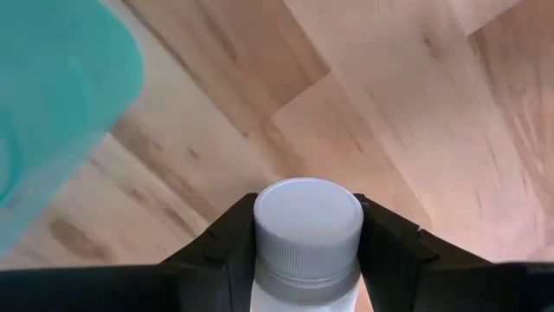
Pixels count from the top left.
Input: need width of the ribbed white cap @ (309, 220)
Use mm.
Output: 31
Input: How much distance separates the camera from the ribbed white cap @ (309, 220)? Use mm.
Output: 84
